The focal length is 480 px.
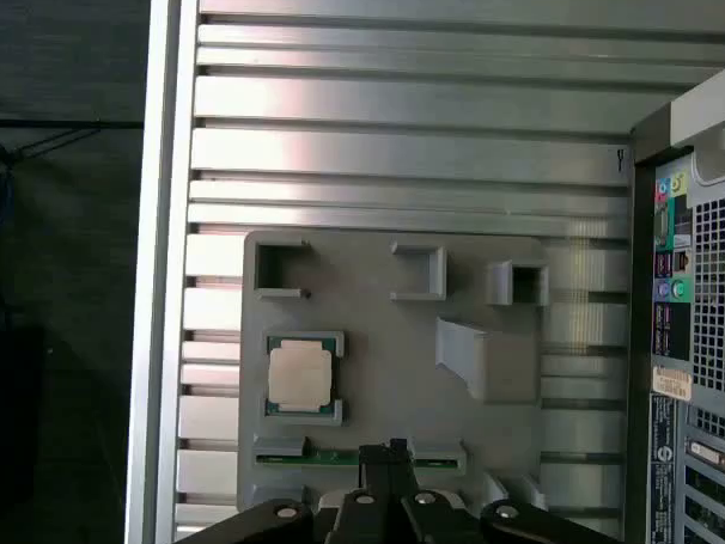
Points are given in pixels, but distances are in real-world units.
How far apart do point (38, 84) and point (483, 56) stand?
52.97 inches

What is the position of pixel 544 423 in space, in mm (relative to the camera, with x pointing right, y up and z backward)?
(135, -112, -349)

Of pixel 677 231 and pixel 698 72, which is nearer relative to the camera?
pixel 677 231

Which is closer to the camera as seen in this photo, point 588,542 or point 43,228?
point 588,542

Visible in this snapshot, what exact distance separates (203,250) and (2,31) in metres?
1.382

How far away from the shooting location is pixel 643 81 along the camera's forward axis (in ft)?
1.181

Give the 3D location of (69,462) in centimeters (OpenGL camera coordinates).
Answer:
(-73.7, -47.9, -116.7)

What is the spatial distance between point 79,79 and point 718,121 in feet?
4.703

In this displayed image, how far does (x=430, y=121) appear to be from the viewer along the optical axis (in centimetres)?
35.7

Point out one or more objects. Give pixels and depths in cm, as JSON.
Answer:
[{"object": "cpu", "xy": [302, 374], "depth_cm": 32.6}]

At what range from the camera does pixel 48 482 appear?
1.164 metres

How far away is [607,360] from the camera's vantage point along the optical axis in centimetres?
35.2

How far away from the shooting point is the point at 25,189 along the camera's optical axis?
3.976 feet

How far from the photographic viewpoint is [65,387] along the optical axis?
117.8cm

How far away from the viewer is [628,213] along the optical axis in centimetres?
34.6

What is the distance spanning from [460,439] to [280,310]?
0.523 feet

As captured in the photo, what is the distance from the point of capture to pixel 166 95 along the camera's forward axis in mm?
356

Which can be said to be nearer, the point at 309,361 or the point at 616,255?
the point at 309,361
